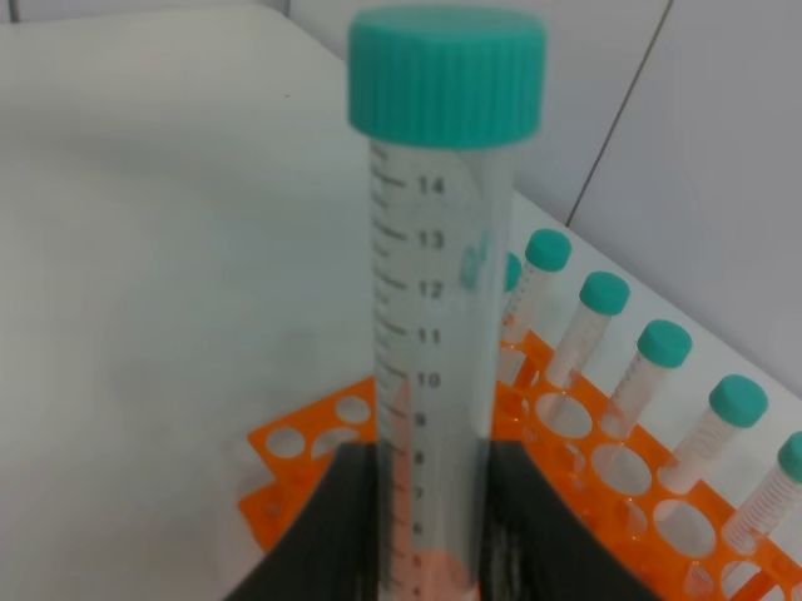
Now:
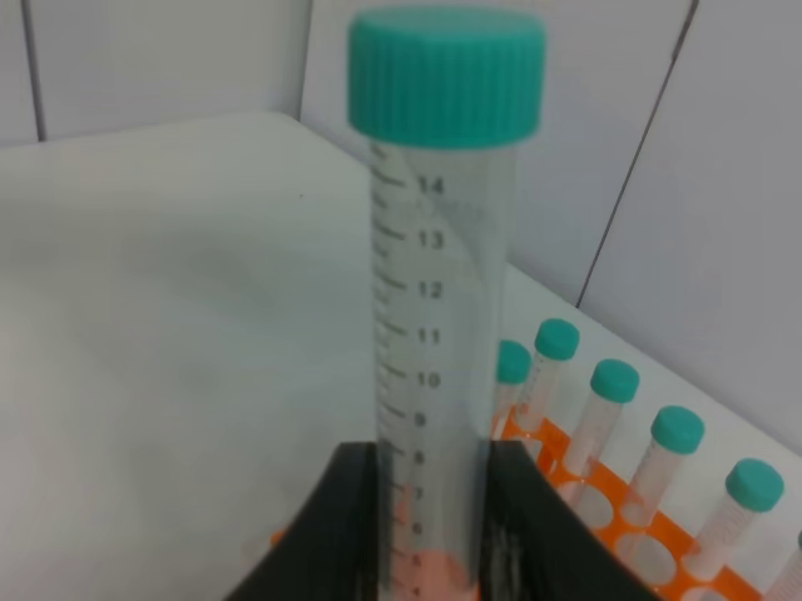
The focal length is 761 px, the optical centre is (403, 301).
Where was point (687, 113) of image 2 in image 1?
[696, 22]
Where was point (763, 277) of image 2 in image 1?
[759, 199]
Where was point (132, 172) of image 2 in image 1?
[110, 61]
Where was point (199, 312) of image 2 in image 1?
[180, 210]
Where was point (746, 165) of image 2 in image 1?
[752, 81]
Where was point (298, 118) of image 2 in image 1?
[287, 13]
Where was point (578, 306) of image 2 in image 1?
[568, 224]
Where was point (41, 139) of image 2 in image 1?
[14, 20]
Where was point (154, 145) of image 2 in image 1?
[134, 35]
